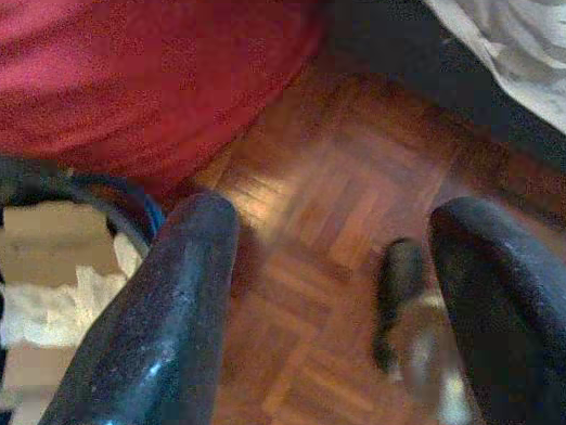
The distance from the camera to pixel (493, 73) comes out to 39.6 cm.
Out of pixel (395, 210) and pixel (454, 201), closest to the camera is pixel (454, 201).
Straight-line distance, pixel (493, 73) to pixel (454, 201): 36.1 cm.
The depth of pixel (527, 321) is 6.3 cm.
Of pixel (14, 56) and pixel (307, 314), the more distant from the viewpoint is pixel (307, 314).
Taking depth into account, pixel (307, 314) and pixel (395, 210) are 20.5 cm apart.
From where the picture was taken, pixel (31, 41) is about 27.7 cm away.
